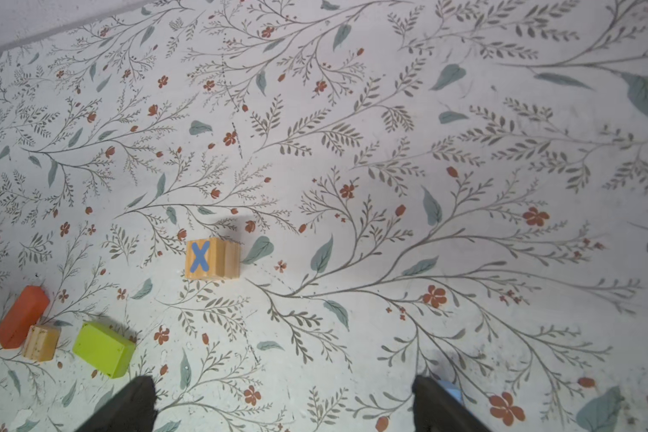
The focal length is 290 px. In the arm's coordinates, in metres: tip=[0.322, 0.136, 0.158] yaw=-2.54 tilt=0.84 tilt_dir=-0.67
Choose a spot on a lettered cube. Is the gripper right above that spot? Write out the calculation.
Lettered cube: pixel (211, 255)
Where the gripper would land: (340, 359)
Error right in the picture ≈ -0.091 m
Error up in the picture ≈ 0.074 m
Picture right, in the arm's axes = (cos(yaw), sin(yaw)) = (cos(-2.54), sin(-2.54)) = (-0.824, -0.566)
Picture up, in the arm's axes = (-sin(yaw), cos(yaw)) = (0.566, -0.824)
Move = error right × picture right + error up × picture up = -0.091 × (-0.824, -0.566) + 0.074 × (0.566, -0.824) = (0.117, -0.009) m
Target = tip + move = (0.322, 0.136) + (0.117, -0.009) = (0.439, 0.127) m
Length of the move = √(0.117² + (-0.009)²) = 0.117 m
Lined up (within 0.02 m)? 0.117 ≥ 0.02, so no
